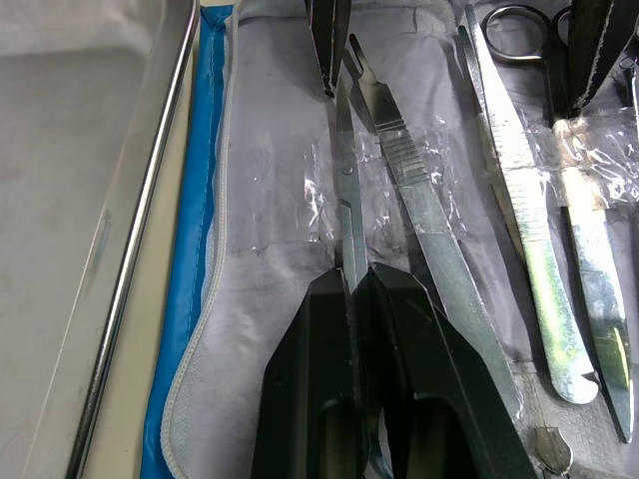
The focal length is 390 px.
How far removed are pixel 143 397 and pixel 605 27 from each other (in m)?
0.16

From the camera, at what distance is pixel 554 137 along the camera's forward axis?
115mm

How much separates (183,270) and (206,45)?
0.09 meters

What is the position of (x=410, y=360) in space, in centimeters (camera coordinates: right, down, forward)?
(1.4, 1.9, 6.2)

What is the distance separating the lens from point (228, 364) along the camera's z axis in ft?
0.31

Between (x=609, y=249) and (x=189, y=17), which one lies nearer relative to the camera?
(x=609, y=249)

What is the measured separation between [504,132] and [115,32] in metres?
0.16

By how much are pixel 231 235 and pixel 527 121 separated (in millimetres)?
94

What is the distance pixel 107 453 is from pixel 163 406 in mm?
20

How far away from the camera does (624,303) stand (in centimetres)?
9.5

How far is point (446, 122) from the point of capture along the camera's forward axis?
0.12 metres

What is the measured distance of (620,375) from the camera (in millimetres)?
88

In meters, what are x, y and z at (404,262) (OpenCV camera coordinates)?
(0.022, 0.007, 0.103)

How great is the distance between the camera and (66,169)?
5.64 inches

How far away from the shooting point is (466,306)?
0.317 ft

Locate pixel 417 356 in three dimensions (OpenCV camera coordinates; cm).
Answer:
(1.5, 1.9, 6.3)

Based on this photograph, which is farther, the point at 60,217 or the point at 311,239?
the point at 60,217

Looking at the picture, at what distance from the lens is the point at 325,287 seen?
83 millimetres

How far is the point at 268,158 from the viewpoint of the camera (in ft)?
0.40

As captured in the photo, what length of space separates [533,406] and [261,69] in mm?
128

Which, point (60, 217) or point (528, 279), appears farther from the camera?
point (60, 217)
